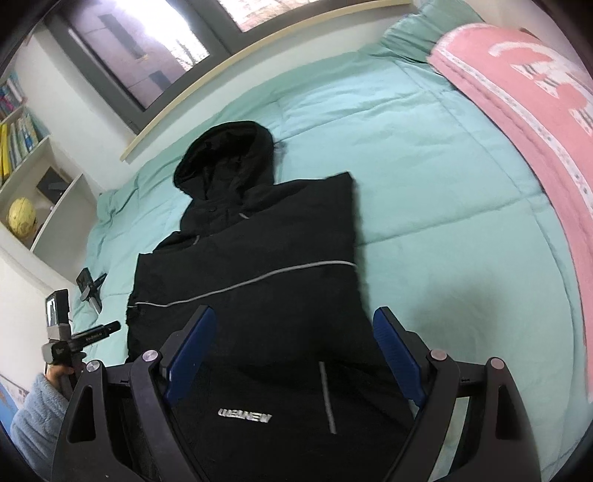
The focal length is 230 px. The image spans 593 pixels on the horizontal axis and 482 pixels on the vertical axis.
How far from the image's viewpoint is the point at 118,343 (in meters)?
0.42

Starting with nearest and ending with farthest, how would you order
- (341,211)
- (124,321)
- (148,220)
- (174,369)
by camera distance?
(174,369)
(341,211)
(124,321)
(148,220)

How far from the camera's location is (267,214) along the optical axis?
35.7cm

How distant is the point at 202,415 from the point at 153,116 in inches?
44.21

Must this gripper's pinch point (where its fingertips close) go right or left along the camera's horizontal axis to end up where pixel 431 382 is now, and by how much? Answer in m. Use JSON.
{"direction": "right", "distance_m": 0.045}

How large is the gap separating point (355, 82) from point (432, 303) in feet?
1.84

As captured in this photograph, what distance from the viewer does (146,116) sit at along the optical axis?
2.531ft

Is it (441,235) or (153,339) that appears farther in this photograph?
(153,339)

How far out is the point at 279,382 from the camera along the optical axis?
0.21 meters

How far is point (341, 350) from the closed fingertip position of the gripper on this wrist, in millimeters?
107

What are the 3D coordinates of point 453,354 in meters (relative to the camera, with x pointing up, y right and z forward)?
(-0.099, 0.144, 0.152)

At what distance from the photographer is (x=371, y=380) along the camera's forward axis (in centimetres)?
17.1

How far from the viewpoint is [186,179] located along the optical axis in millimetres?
511

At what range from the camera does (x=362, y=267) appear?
253mm

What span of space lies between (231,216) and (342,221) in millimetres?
219

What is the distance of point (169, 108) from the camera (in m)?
0.66

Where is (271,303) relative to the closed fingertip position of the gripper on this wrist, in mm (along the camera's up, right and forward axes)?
(-33, -29, 141)

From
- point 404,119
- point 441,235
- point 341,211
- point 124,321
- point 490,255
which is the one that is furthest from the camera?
point 124,321

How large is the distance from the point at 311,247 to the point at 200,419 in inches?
10.93

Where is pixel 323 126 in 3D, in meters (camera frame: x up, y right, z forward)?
(0.258, 0.063, 0.448)

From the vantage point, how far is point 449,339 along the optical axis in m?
0.16

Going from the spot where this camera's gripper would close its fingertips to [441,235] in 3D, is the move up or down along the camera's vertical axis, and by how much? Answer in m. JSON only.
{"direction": "up", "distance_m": 0.048}

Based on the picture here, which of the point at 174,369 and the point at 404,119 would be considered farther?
the point at 404,119

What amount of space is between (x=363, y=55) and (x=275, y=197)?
0.56 meters

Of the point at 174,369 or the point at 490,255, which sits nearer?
the point at 174,369

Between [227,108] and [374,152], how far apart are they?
0.61 meters

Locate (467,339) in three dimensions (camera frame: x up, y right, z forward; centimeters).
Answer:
(-8.6, 15.8, 15.1)
